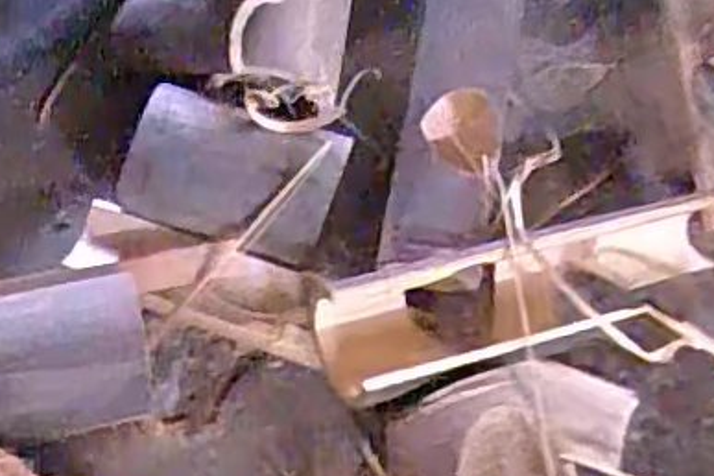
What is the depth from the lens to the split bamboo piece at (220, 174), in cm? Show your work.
Edge pixels: (130, 142), (331, 204)
Real span across the view: about 13.1 cm
Apparent span = sqrt((331 - 130)^2 + (204 - 142)^2) = 210 px
Focal length: about 1030 px
Distance = focal length * real span / apparent span = 1030 * 13.1 / 210 = 64.3 cm
